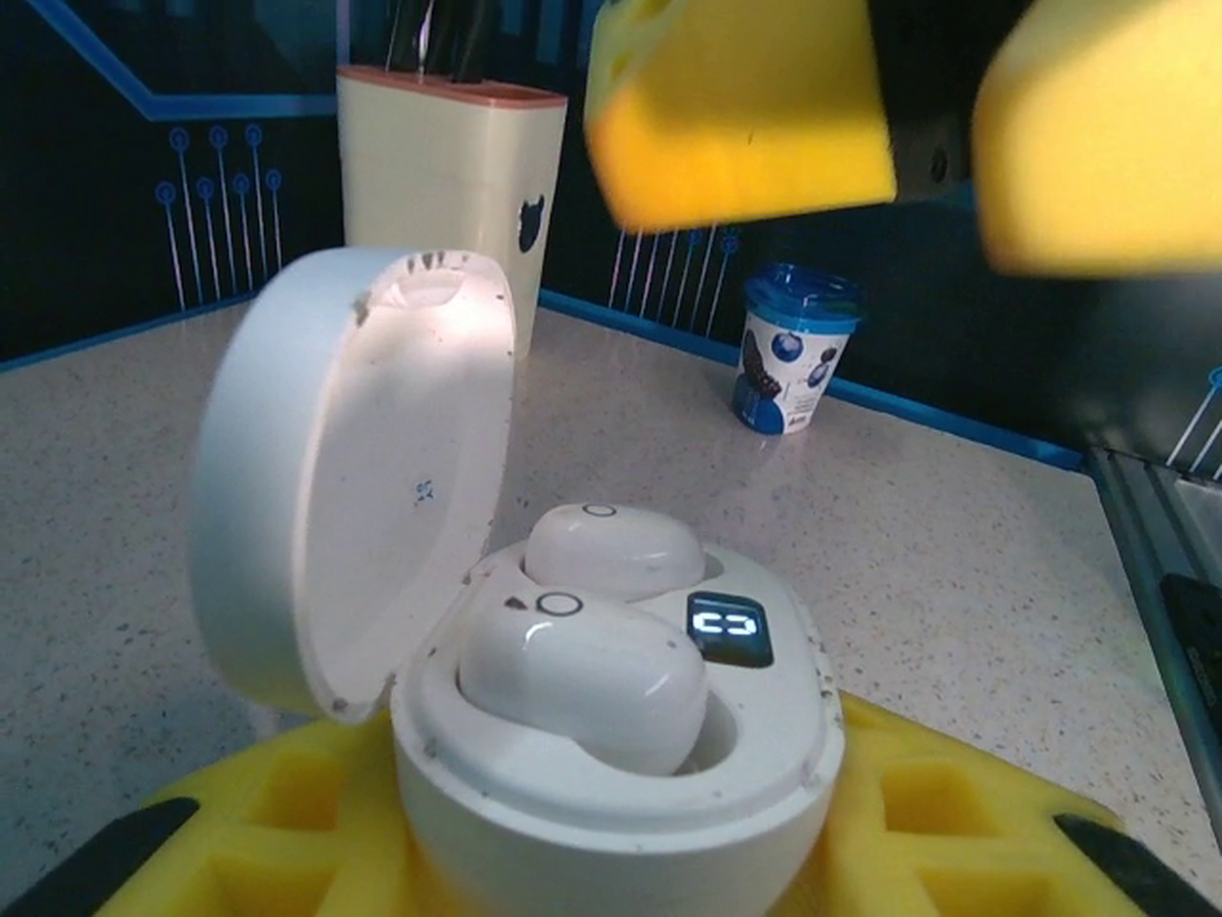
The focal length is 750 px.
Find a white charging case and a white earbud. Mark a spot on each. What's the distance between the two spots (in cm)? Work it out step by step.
White charging case: pixel (354, 438), depth: about 5.8 cm
White earbud: pixel (583, 667), depth: about 5.7 cm
Difference in the image plane: about 2.5 cm
Depth difference = 5.8 - 5.7 = 0.1 cm
Straight-line distance = sqrt(difference in the image plane^2 + depth difference^2) = sqrt(2.5^2 + 0.1^2) = 2.5 cm
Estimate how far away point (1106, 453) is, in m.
0.65
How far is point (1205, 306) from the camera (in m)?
0.59
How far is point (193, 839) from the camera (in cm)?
5.6
